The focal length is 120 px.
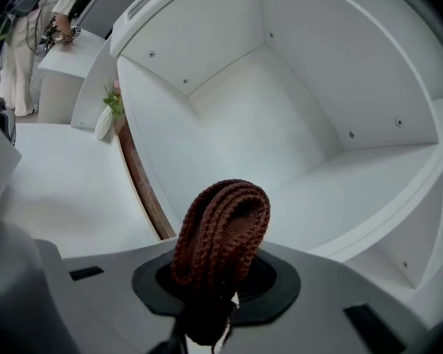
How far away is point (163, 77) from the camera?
0.226 meters

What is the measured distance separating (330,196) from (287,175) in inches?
6.30

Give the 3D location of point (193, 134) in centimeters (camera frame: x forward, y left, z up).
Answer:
(25.1, 6.1, 9.3)

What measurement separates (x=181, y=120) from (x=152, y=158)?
0.141 metres

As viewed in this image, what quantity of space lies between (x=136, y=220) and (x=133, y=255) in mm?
573

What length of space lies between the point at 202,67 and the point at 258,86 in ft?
0.524

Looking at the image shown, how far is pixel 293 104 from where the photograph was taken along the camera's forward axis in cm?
26.2

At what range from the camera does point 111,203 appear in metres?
0.424

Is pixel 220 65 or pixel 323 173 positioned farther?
pixel 220 65

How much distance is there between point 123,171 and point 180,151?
1.783 feet

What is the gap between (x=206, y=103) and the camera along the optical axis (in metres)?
0.320

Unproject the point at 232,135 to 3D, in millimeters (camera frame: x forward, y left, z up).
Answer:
(316, -31, 113)

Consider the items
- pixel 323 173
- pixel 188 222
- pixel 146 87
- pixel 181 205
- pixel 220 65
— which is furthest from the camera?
pixel 220 65

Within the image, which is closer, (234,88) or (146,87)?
(146,87)

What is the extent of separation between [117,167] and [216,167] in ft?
1.877

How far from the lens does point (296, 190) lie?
22.0cm

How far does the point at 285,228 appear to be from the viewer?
138 mm

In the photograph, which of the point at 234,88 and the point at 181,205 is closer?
the point at 181,205

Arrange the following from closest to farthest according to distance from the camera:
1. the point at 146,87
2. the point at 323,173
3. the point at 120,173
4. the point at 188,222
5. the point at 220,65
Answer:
1. the point at 188,222
2. the point at 146,87
3. the point at 323,173
4. the point at 220,65
5. the point at 120,173

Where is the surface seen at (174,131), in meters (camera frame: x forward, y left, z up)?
(0.190, 0.080, 0.078)

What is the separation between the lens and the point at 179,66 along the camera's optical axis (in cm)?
22.1

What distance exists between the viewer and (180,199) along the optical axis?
0.135 meters

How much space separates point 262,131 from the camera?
0.294m
